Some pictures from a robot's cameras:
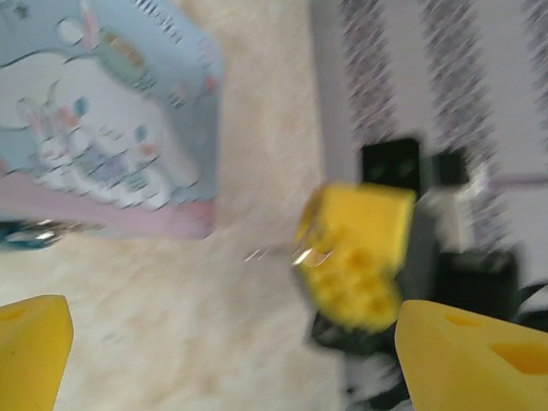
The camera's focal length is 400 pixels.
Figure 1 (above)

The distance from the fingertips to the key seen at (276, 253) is 38.3 centimetres.
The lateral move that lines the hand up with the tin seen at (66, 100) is 6.7 centimetres left.
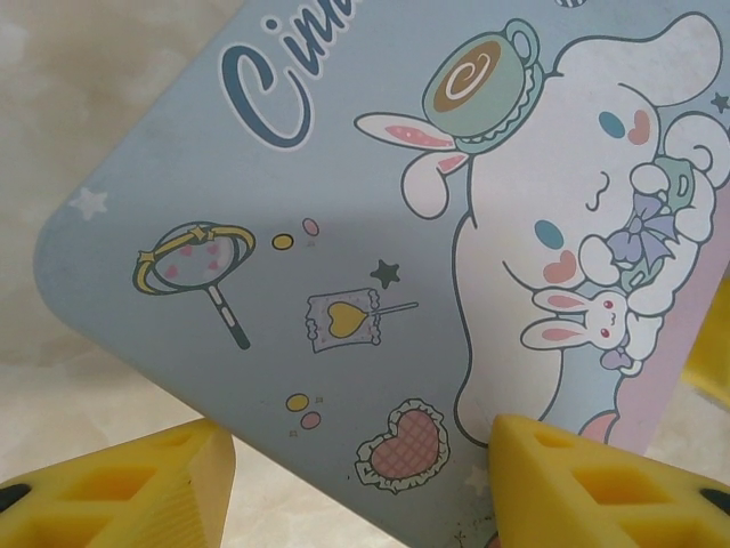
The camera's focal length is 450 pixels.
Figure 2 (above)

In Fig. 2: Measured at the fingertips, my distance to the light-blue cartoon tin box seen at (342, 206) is 5.0 centimetres.
